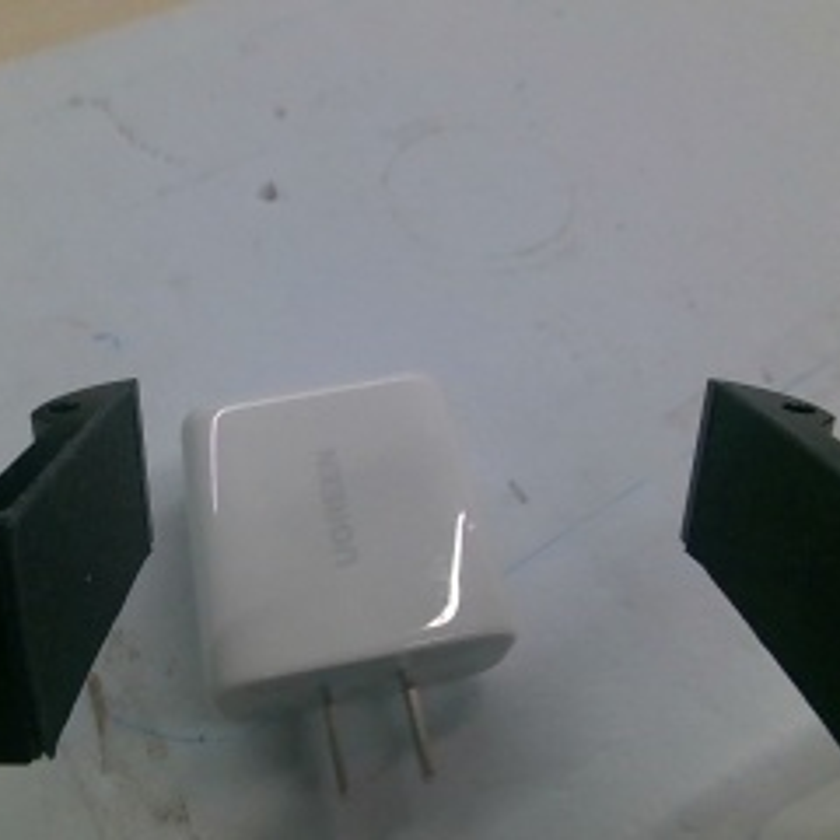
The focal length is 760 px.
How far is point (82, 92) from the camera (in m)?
0.219
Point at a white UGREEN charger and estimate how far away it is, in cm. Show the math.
Location: (348, 582)
Opposite edges: (200, 612), (489, 562)
Apparent span = √((489 - 200)² + (612 - 562)²) = 293 px
Actual span ≈ 4.5 cm
Depth = focal length · actual span / apparent span = 760 · 4.5 / 293 = 11.7 cm
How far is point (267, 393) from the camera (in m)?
0.164
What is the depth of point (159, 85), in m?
0.221
